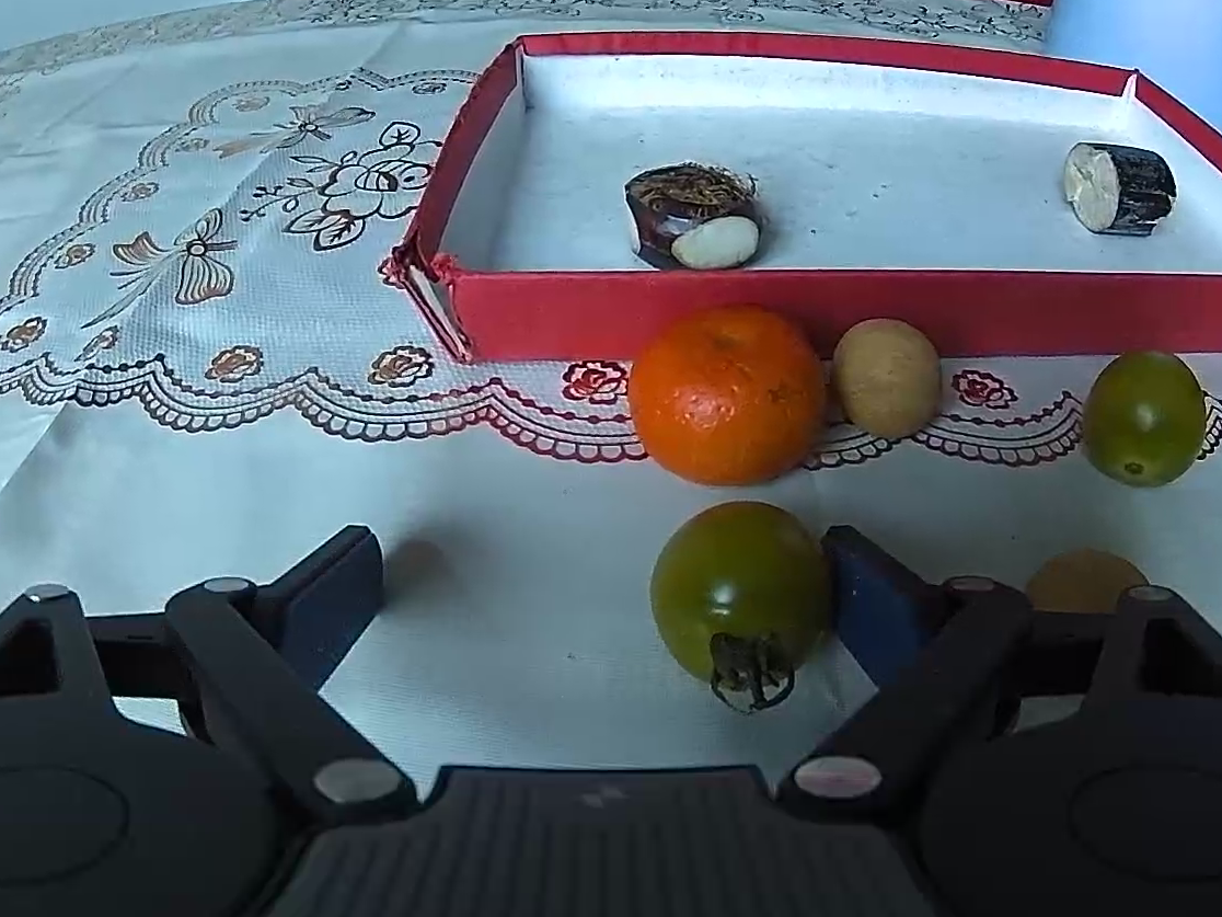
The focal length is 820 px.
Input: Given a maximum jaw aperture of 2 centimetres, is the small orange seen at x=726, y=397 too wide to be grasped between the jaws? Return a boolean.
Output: True
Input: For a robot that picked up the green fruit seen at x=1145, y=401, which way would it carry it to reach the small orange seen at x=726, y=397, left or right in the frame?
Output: Left
